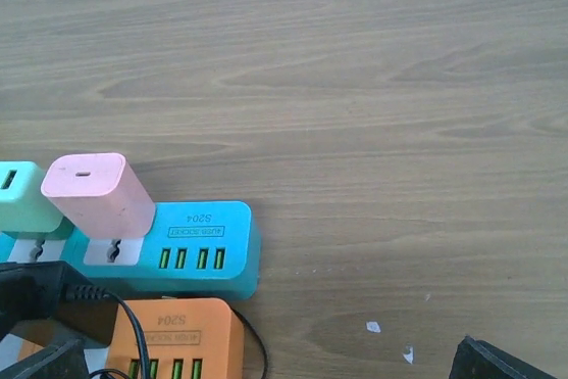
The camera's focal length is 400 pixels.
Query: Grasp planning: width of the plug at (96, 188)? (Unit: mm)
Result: My estimate is 50 mm.
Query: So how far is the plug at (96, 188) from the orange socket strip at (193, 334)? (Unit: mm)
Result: Estimated: 84 mm.
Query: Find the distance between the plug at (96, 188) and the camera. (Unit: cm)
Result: Depth: 19.1 cm.
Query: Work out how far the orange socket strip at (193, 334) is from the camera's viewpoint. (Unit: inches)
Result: 7.6 in, roughly.
